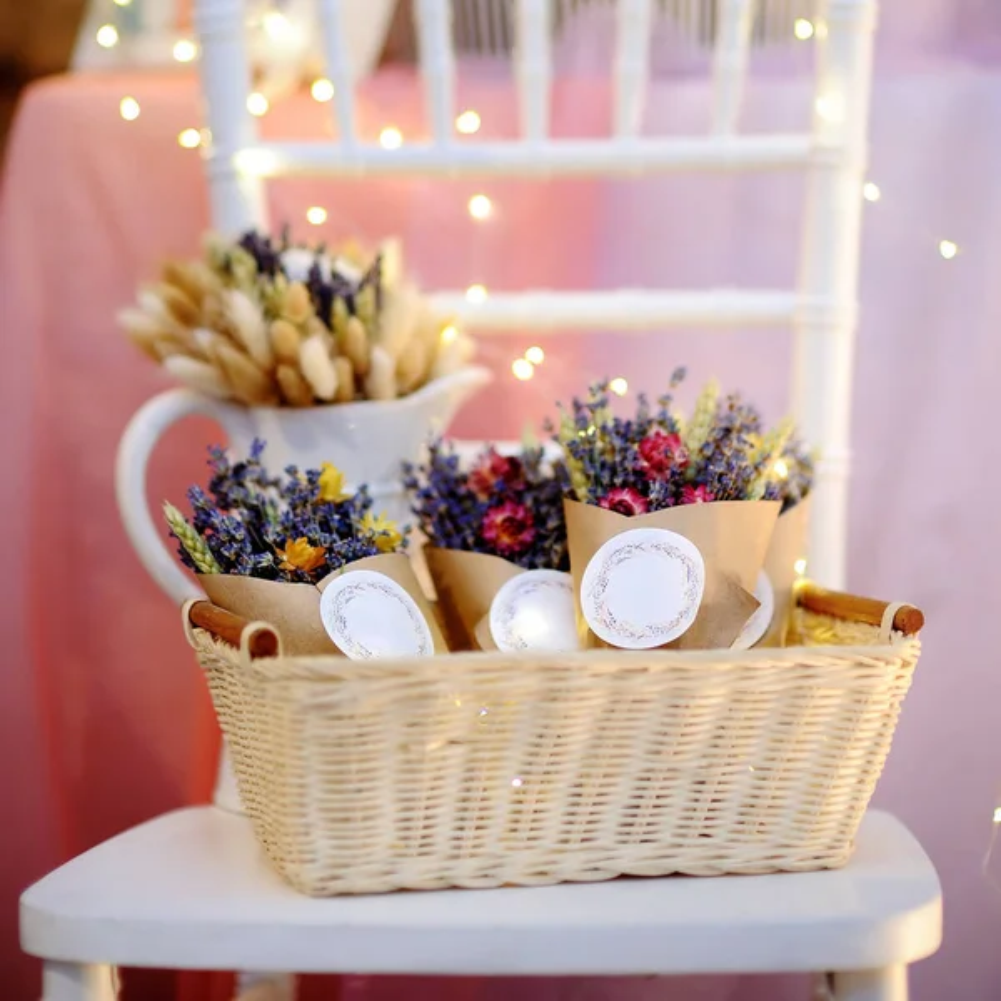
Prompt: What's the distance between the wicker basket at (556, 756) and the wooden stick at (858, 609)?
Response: The distance separating the wicker basket at (556, 756) and the wooden stick at (858, 609) is roughly 17.0 cm.

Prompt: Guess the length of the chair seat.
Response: The length of the chair seat is about 37.4 cm.

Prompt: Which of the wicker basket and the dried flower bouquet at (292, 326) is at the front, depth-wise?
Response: For the wicker basket versus the dried flower bouquet at (292, 326), closer to the camera is the wicker basket.

